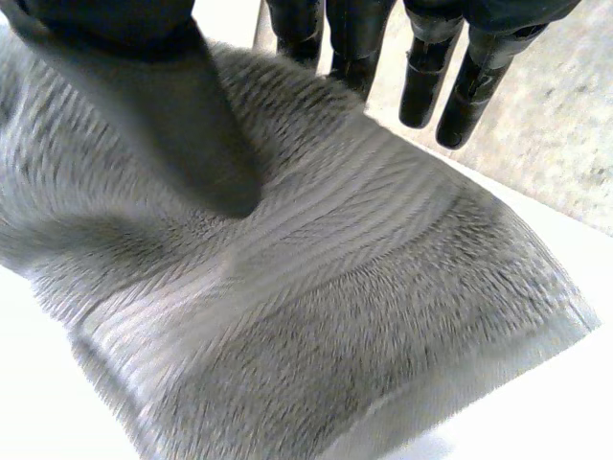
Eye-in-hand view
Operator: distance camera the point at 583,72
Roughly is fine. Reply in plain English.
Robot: The camera is 516 mm from the point at 583,72.
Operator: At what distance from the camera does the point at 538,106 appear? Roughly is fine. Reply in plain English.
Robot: Around 559 mm.
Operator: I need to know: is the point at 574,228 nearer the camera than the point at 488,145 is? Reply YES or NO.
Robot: YES
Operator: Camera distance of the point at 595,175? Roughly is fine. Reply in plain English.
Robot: Roughly 529 mm.
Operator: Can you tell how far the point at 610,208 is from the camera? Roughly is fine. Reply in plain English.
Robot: The camera is 524 mm from the point at 610,208.
